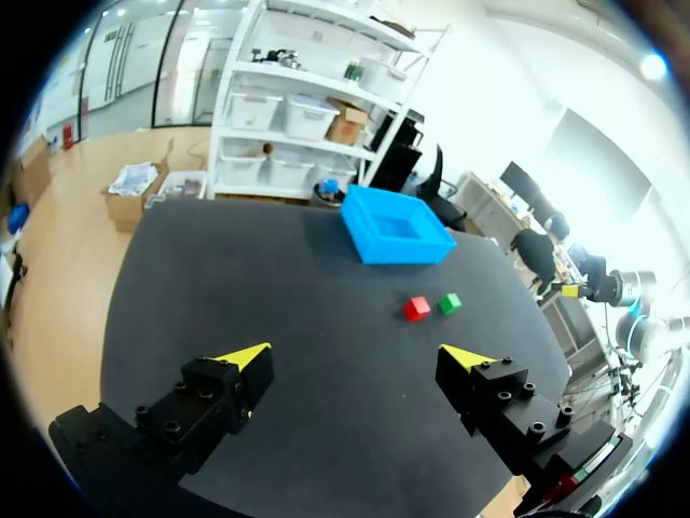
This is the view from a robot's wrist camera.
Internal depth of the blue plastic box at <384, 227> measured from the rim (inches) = 2.6 inches
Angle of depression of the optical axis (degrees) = 41 degrees
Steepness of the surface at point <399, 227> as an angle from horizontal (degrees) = 4 degrees
